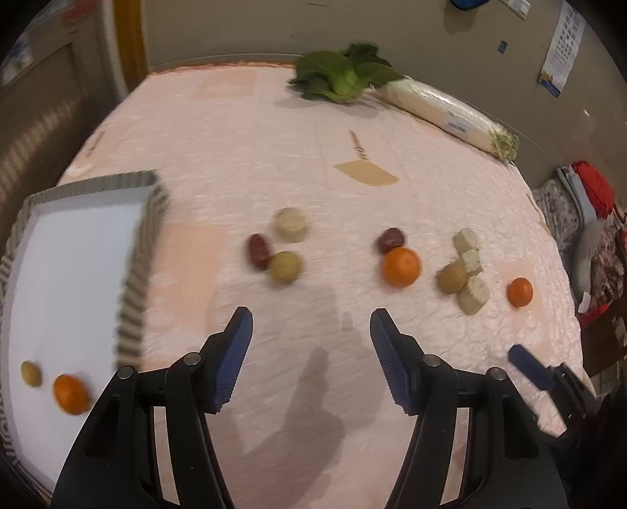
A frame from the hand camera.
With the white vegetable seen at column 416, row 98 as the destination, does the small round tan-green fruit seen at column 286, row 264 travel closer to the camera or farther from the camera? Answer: farther
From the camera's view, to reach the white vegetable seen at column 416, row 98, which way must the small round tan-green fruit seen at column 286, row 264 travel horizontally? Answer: right
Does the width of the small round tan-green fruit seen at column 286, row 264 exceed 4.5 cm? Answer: no
